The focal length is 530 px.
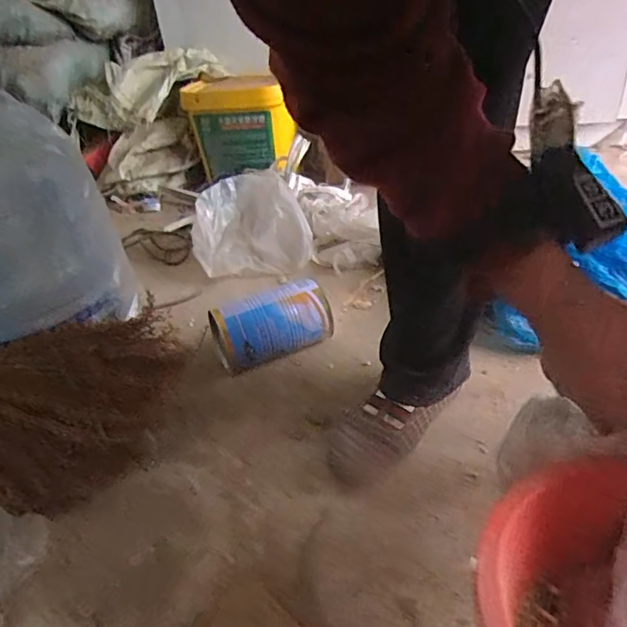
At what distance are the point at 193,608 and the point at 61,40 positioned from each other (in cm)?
176.8

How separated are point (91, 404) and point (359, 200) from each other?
76.6 cm

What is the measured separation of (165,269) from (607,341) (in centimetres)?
102.4

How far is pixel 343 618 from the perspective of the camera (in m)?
0.488

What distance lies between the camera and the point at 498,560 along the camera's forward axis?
28.4cm

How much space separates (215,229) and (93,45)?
1.014m

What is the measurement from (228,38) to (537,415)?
1610mm

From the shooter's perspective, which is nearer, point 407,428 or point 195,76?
point 407,428

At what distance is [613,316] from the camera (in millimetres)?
313

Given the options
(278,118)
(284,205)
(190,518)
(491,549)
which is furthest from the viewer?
(278,118)

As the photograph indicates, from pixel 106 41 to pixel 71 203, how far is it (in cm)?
134.6

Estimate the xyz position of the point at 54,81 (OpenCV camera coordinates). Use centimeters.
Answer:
(-81.2, -72.8, 165.2)

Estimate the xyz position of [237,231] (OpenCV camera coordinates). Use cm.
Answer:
(-16.9, -18.2, 117.2)

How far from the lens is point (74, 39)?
5.525 ft

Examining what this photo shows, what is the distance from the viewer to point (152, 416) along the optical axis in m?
0.663

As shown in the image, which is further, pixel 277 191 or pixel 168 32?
pixel 168 32

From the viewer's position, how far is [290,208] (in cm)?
111.0

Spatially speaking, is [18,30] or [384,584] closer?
[384,584]

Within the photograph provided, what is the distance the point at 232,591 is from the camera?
0.512 m

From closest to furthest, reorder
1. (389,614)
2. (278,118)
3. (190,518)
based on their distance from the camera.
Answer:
(389,614) < (190,518) < (278,118)

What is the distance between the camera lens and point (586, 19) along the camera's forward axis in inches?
17.76

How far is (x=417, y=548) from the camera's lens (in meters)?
0.549

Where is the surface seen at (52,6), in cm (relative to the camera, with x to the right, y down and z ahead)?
(-83.8, -98.9, 169.4)
